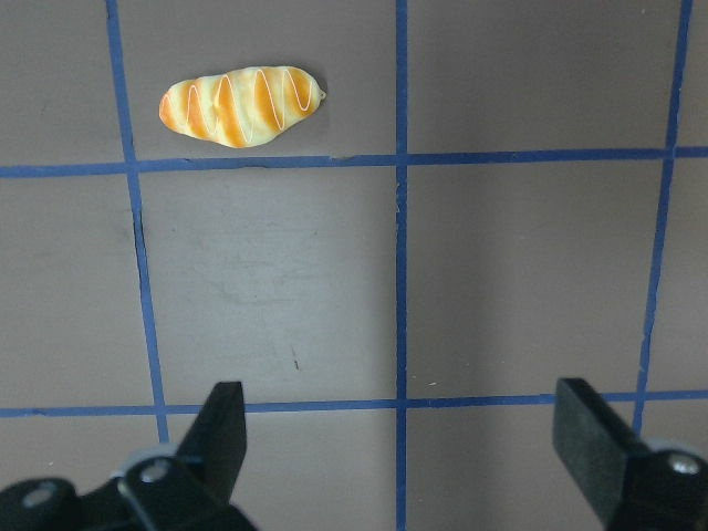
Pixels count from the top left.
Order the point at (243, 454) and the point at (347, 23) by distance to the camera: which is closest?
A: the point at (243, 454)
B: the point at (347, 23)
A
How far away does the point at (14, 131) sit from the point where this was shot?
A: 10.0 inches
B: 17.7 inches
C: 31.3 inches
B
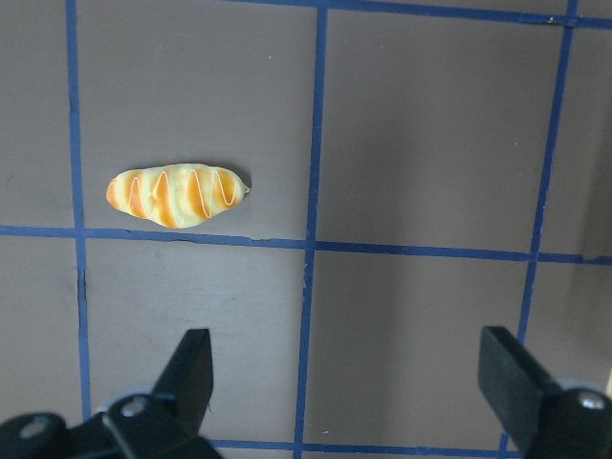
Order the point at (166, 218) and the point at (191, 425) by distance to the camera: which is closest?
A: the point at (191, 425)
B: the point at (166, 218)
A
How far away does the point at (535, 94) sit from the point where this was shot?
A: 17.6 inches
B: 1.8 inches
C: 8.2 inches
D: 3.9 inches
A
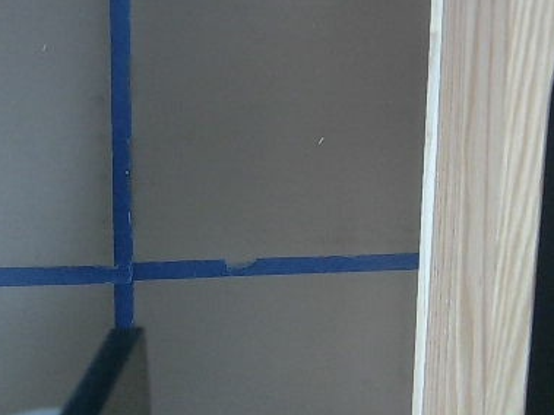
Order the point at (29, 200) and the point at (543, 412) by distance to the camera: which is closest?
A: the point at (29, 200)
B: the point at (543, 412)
B
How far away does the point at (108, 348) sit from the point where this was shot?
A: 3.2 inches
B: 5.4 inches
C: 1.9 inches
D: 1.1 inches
B
